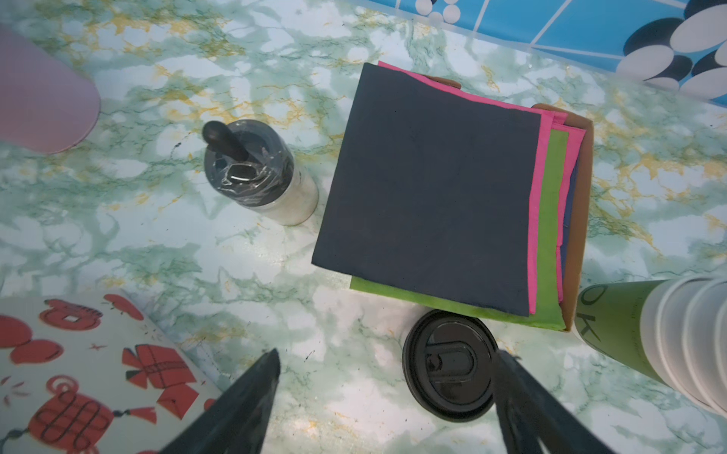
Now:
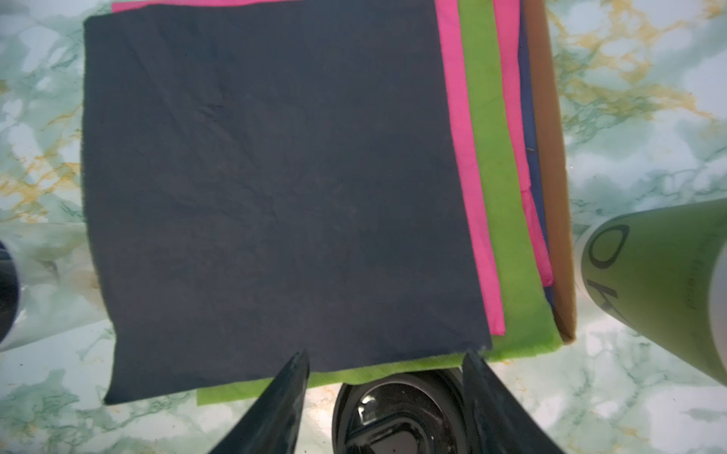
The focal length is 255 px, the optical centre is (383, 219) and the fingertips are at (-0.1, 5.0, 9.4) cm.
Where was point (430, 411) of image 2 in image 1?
[480, 346]
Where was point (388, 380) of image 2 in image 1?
[457, 321]
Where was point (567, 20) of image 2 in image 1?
[595, 168]
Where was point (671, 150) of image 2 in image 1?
[635, 261]
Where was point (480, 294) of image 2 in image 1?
[526, 288]
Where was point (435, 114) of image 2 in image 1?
[523, 186]
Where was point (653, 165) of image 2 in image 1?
[624, 266]
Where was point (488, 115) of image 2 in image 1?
[549, 199]
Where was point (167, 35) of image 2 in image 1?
[402, 89]
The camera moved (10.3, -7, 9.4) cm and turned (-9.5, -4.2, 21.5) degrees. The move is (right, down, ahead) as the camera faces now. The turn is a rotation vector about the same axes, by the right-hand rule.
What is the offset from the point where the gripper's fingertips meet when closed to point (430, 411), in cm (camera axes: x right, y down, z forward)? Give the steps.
Same point in image 1: (480, 346)
Lens distortion: small
Without the rotation = (480, 346) rotated by (9.5, 4.2, -21.5) degrees = (528, 255)
Shift in y = 255 - 411 = -156 px
Pixels from centre = 255 - 219 = 36 px
Depth = (focal length * move down - pixels from centre * move ahead) / shift = (255 * (-7) - 36 * 9.4) / (-156) = (-1785 - 338.4) / (-156) = -2123.4 / (-156) = 13.6 cm
Right of the camera ≈ 2.5 cm
Down from the camera ≈ 9.7 cm
From the fingertips = (right, down, depth) - fingertips = (2.5, 9.7, 13.6) - (-0.1, 5.0, 9.4) = (2.6, 4.7, 4.2) cm
Between the fingers? no
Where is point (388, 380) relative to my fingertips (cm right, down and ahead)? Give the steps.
Same point in image 1: (457, 321)
Lens distortion: small
Without the rotation = (457, 321) rotated by (9.5, 4.2, -21.5) degrees = (498, 241)
Shift in y = 241 - 380 = -139 px
Pixels from centre = 241 - 219 = 22 px
Depth = (focal length * move down - pixels from centre * move ahead) / shift = (255 * (-7) - 22 * 9.4) / (-139) = (-1785 - 206.8) / (-139) = -1991.8 / (-139) = 14.3 cm
Right of the camera ≈ 0.2 cm
Down from the camera ≈ 8.5 cm
From the fingertips = (right, down, depth) - fingertips = (0.2, 8.5, 14.3) - (-0.1, 5.0, 9.4) = (0.3, 3.5, 4.9) cm
Between the fingers? no
